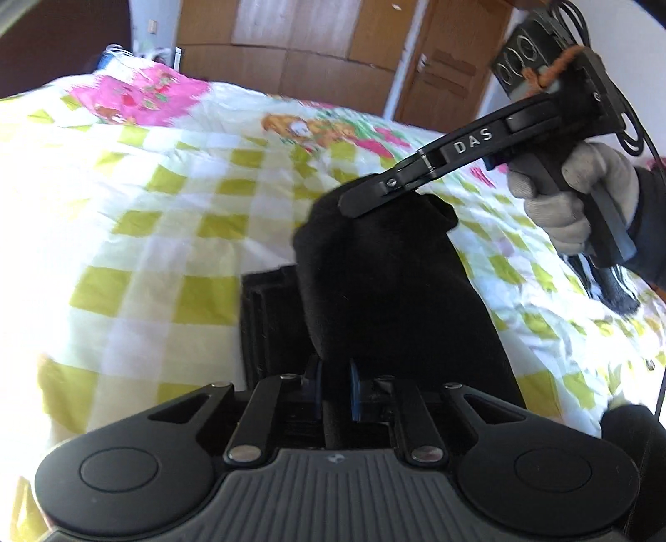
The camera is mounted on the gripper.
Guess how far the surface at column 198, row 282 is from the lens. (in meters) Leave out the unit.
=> 0.274
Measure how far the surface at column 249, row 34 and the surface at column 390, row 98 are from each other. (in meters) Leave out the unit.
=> 1.242
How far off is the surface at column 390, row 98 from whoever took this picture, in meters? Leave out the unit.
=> 2.195
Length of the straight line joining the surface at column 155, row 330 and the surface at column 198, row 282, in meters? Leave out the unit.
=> 0.065
